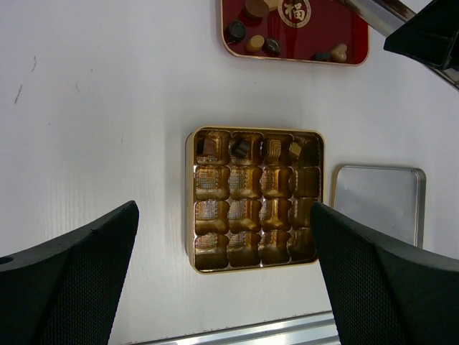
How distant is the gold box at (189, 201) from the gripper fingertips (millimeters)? Approx. 206 mm.
